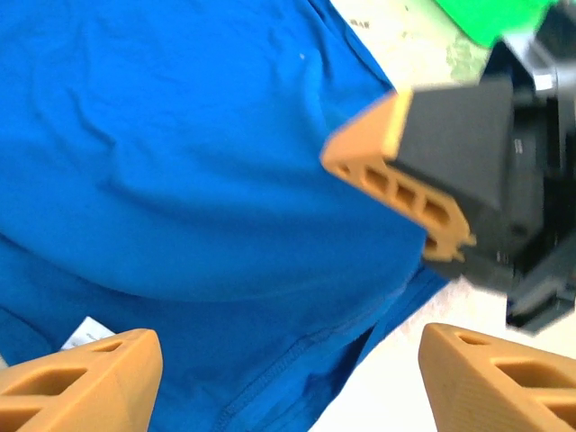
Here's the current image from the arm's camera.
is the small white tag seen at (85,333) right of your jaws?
No
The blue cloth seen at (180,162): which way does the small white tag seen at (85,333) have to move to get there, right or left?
Right
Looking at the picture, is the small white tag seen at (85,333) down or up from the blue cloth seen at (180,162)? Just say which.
Down
